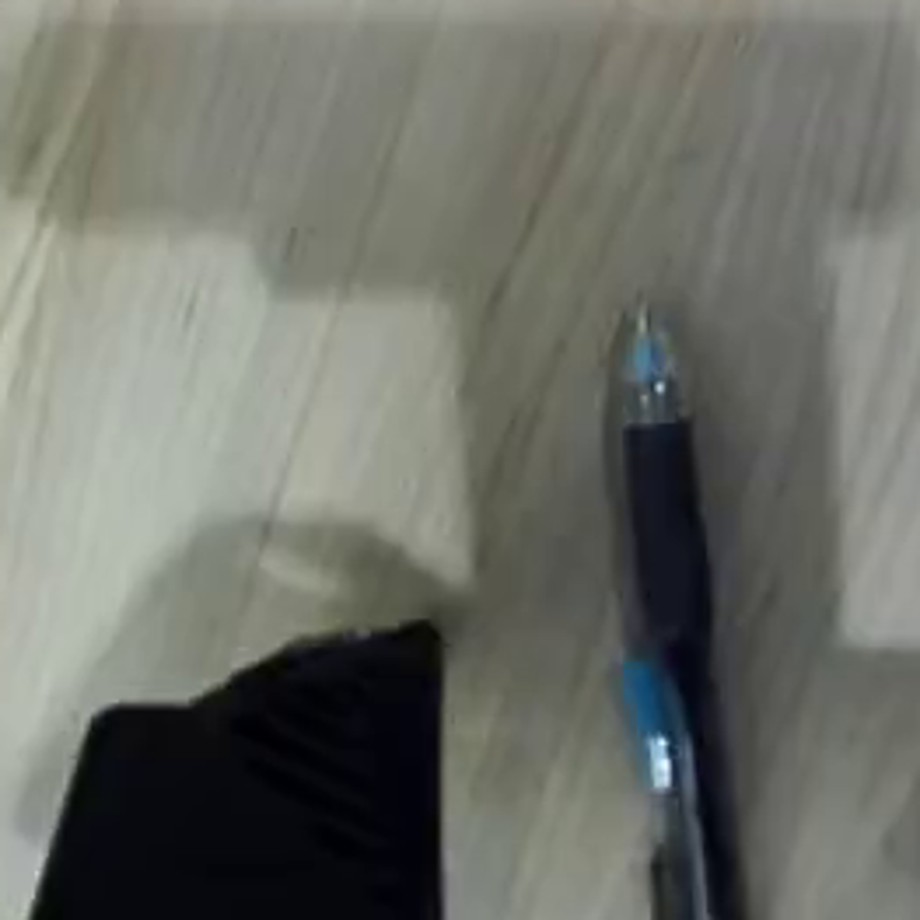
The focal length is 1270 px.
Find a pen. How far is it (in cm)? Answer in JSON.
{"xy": [669, 683], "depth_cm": 20.2}
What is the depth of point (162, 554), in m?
0.206
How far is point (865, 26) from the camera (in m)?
0.193
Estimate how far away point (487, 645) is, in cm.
20.9
